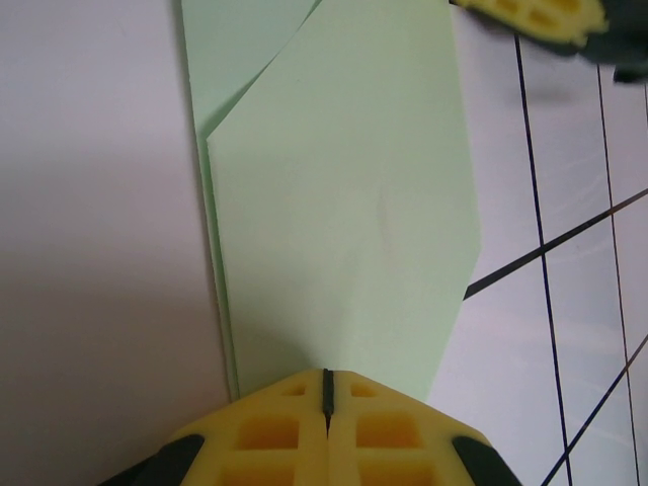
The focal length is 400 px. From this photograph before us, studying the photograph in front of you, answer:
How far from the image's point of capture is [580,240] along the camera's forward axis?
20.7cm

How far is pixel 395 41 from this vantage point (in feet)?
0.386

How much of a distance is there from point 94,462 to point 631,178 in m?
0.326

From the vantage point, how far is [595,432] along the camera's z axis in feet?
0.706

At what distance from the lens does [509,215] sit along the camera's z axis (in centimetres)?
15.9

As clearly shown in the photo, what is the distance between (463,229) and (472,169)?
2.2cm

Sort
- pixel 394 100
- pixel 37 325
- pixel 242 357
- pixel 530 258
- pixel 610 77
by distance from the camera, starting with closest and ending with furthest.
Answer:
pixel 37 325
pixel 242 357
pixel 394 100
pixel 530 258
pixel 610 77

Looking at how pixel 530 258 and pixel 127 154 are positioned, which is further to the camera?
pixel 530 258

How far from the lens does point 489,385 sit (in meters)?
0.147

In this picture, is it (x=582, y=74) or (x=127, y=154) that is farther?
(x=582, y=74)

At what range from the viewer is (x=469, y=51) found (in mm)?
143

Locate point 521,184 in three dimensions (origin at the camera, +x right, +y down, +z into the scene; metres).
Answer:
(0.084, -0.025, 0.167)

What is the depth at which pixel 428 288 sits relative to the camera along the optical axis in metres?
0.126

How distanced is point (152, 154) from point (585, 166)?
0.731ft

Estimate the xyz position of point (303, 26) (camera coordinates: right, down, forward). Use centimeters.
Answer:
(-0.5, -5.3, 9.7)

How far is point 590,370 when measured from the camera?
21.3 cm

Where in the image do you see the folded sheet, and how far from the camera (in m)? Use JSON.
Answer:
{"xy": [343, 203], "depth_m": 0.104}
